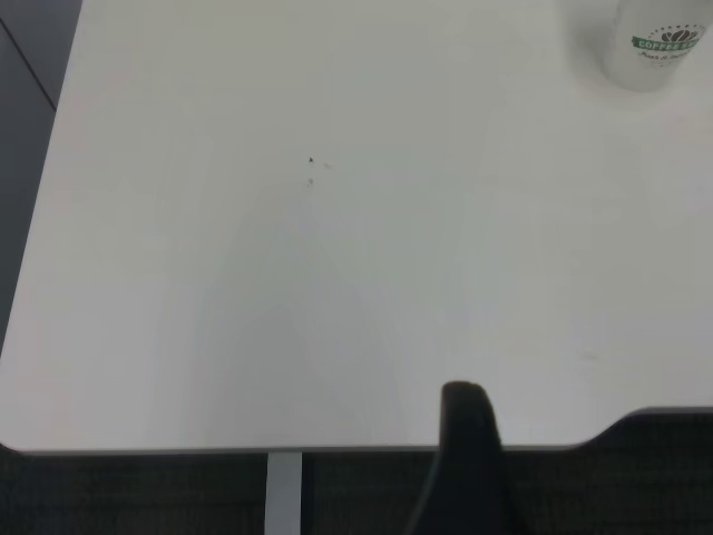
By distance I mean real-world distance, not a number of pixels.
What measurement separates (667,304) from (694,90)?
0.208 metres

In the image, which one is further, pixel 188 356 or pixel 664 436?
pixel 664 436

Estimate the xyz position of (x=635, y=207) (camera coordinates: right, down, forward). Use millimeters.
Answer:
(213, -53, 541)

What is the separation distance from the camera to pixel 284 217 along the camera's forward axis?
53.7cm

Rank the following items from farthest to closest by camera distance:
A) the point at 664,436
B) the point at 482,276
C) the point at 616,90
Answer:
the point at 664,436 > the point at 616,90 > the point at 482,276

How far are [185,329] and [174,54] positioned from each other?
0.263m

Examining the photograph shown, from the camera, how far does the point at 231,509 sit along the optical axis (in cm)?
123.2

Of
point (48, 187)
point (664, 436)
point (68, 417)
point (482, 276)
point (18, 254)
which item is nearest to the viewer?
point (68, 417)

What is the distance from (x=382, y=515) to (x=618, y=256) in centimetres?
84.6

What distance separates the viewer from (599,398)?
0.475 m

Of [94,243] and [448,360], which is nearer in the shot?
[448,360]

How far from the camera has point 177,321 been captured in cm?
50.0

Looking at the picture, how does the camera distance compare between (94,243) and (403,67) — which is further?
(403,67)

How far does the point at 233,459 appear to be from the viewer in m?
1.269

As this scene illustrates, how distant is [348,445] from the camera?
46.2 cm

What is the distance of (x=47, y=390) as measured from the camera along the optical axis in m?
0.479

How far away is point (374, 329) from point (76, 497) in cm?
98.4

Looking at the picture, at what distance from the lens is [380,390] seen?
0.477 meters

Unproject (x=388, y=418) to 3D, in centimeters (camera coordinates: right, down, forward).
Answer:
(1.7, 9.8, 46.9)

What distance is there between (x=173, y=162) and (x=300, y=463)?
81.6 centimetres

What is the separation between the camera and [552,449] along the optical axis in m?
0.464

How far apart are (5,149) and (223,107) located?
63.5cm

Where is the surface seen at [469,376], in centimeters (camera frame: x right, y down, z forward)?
(7.4, 7.1, 48.2)
